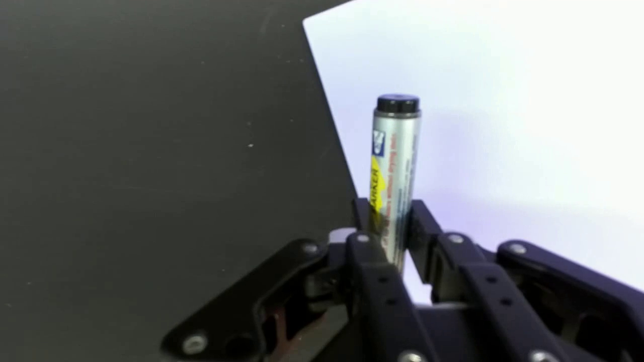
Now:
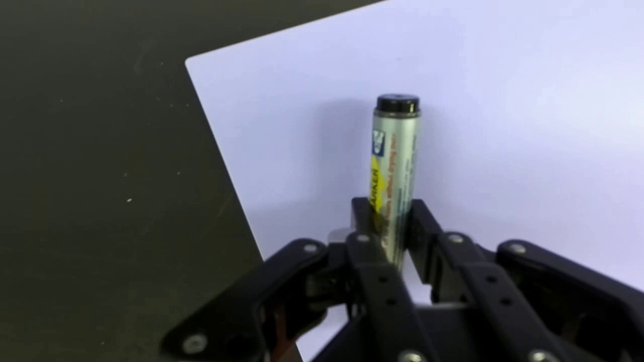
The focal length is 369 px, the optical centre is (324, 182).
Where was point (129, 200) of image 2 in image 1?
[250, 145]
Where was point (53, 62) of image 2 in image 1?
[198, 30]
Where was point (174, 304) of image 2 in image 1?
[284, 237]
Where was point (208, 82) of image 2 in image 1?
[320, 39]
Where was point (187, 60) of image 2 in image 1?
[304, 20]
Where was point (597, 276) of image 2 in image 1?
on the gripper
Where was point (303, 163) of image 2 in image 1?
hidden
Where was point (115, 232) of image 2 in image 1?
[240, 174]
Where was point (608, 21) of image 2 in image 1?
out of view
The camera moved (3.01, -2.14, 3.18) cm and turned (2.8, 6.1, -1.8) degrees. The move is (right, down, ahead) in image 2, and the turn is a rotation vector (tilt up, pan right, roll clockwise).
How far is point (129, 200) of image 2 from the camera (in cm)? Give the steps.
Match in image 1: (250, 145)
Lens distortion: small
With the camera's turn undone = (250, 145) rotated by (-2.8, -6.1, 1.8) degrees = (209, 159)
Shift in x = 209 − 129 = 80 px
Pixels from centre = 209 − 324 = -115 px
Depth = (focal length × move right − pixels from centre × move ahead) / shift = (369 × 3.01 − (-115) × 3.18) / 80 = (1110.69 − (-365.7)) / 80 = 1476.39 / 80 = 18.5 cm
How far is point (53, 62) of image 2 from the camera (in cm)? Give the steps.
Match in image 1: (198, 30)
Lens distortion: small
With the camera's turn undone = (198, 30) rotated by (-2.8, -6.1, 1.8) degrees = (160, 40)
Shift in x = 160 − 53 = 107 px
Pixels from centre = 160 − 324 = -164 px
Depth = (focal length × move right − pixels from centre × move ahead) / shift = (369 × 3.01 − (-164) × 3.18) / 107 = (1110.69 − (-521.52)) / 107 = 1632.21 / 107 = 15.3 cm
